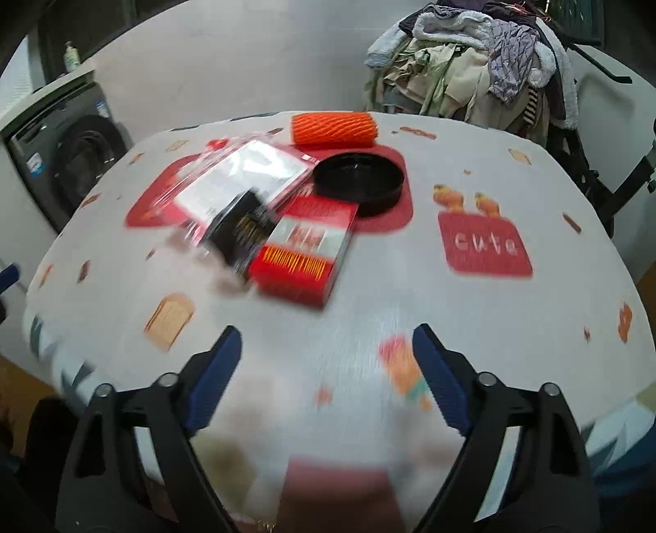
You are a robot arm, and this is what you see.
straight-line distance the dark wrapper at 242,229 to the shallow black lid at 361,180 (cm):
14.0
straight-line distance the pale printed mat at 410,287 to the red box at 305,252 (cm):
8.2
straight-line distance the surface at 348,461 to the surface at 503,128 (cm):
82.9
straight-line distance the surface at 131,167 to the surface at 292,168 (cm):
40.6
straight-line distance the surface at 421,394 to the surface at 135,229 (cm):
35.5
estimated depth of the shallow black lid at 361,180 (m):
0.259
